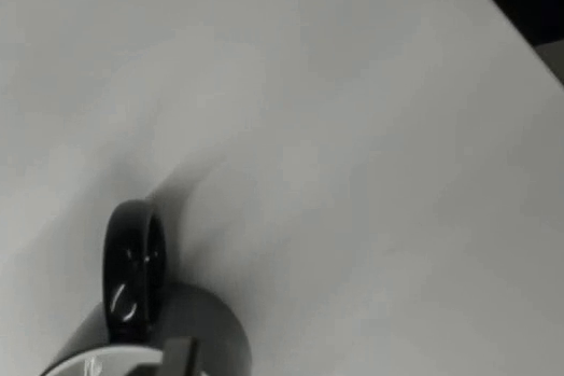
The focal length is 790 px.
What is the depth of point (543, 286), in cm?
35.3
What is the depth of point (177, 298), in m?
0.327
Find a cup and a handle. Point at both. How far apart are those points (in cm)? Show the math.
Cup: at (158, 309), depth ≈ 29.4 cm
Handle: at (134, 239), depth ≈ 27.1 cm
Difference in the image plane ≈ 2.5 cm
Depth difference = 29.4 - 27.1 = 2.3 cm
Total distance = √(difference in the image plane² + depth difference²) = √(2.5² + 2.3²) = 3.4 cm
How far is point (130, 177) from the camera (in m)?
0.346
